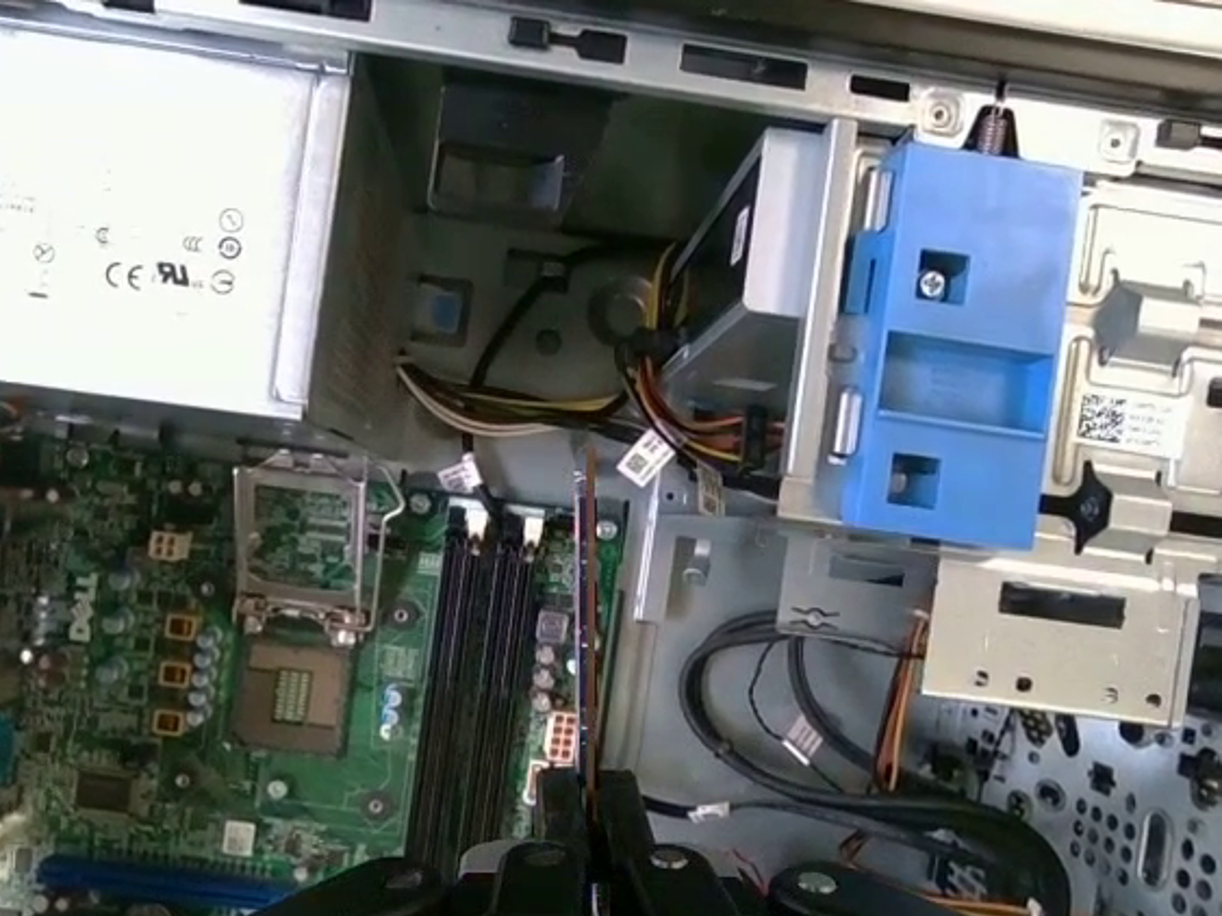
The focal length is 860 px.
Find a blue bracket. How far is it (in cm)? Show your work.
Position in the image: (958, 287)
Opposite edges: (927, 537), (974, 154)
Size in pixels = sqrt((974 - 927)**2 + (537 - 154)**2) = 386 px
Physical size ~ 8.1 cm
Distance from the camera = focal length * physical size / size in pixels = 860 * 8.1 / 386 = 18.0 cm
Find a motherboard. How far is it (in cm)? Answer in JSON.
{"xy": [239, 667], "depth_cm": 32.8}
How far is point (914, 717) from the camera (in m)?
0.35
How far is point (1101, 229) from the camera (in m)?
0.19
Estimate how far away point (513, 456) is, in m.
0.34
